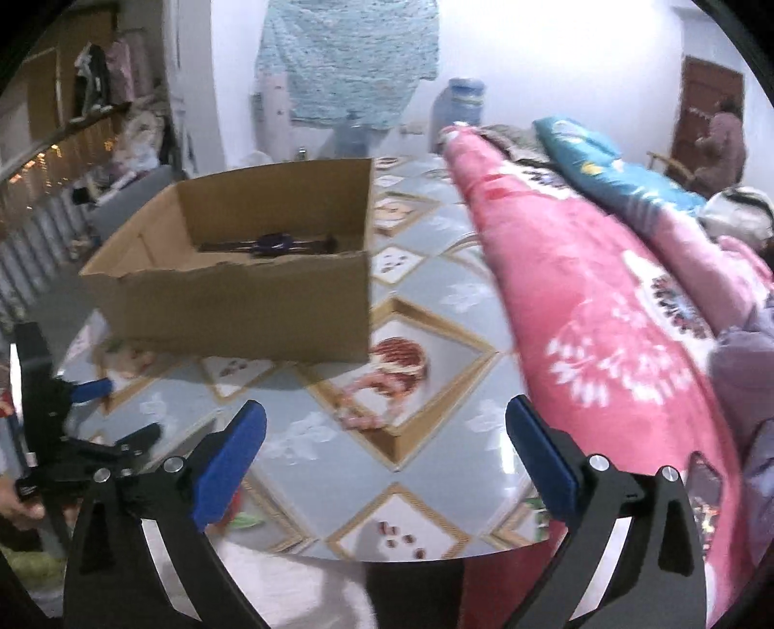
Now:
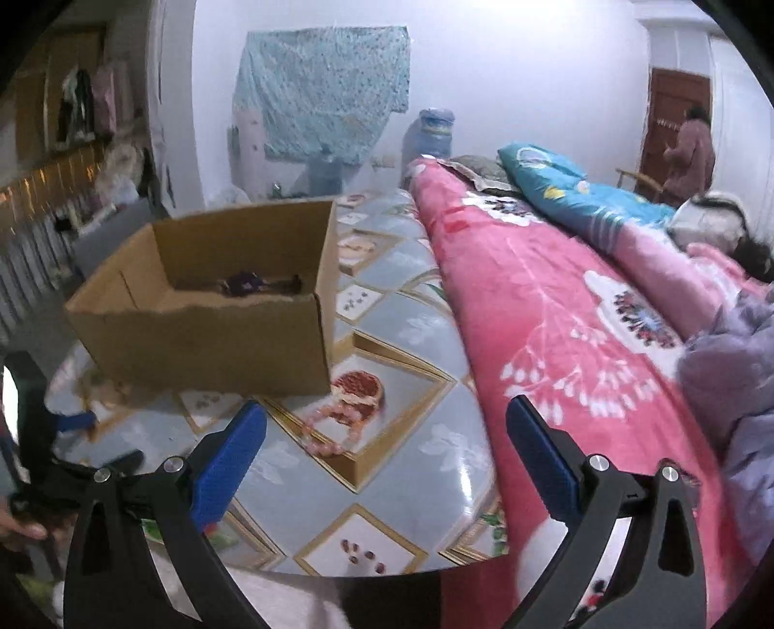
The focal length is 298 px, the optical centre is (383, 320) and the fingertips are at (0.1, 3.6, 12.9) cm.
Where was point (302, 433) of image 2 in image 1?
[339, 405]
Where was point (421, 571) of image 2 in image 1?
[463, 557]
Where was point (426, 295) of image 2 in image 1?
[468, 261]
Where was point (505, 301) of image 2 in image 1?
[549, 273]
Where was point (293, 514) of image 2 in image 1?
[328, 493]
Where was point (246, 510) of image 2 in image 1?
[276, 488]
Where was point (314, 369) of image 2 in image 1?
[352, 335]
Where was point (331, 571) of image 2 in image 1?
[366, 555]
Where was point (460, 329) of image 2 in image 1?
[505, 299]
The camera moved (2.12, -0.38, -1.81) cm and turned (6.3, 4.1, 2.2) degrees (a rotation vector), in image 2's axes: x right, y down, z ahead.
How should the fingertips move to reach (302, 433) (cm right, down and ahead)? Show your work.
In image 1: (339, 405)
Lens distortion: too large to triangulate
Estimated depth ≈ 23.7 cm
Right of the camera ≈ -6.9 cm
Down from the camera ≈ 9.8 cm
From the fingertips = (right, down, depth) − fingertips = (-6.9, 9.8, 23.7) − (0.1, 3.6, 12.9) = (-7.0, 6.2, 10.8) cm
Would closing now pinch that exact spot? no
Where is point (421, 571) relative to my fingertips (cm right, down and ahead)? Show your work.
In image 1: (463, 557)
Lens distortion: too large to triangulate
Estimated depth ≈ 14.4 cm
Right of the camera ≈ 2.5 cm
Down from the camera ≈ 16.7 cm
From the fingertips = (right, down, depth) − fingertips = (2.5, 16.7, 14.4) − (0.1, 3.6, 12.9) = (2.4, 13.1, 1.5) cm
Would closing now pinch that exact spot? no
